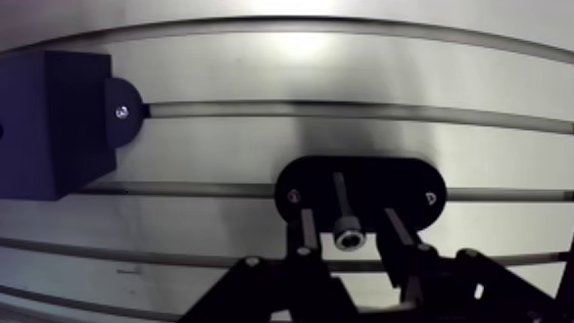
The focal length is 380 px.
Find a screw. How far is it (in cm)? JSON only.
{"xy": [120, 112], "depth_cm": 20.8}
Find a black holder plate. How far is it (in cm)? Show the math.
Location: (395, 183)
Endpoints: (274, 194), (446, 194)
Apparent span = 446 - 274 = 172 px
Real span: about 10.3 cm
Depth = focal length * real span / apparent span = 380 * 10.3 / 172 = 22.8 cm
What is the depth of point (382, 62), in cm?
20.3
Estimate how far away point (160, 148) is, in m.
0.22
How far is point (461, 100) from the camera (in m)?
0.20
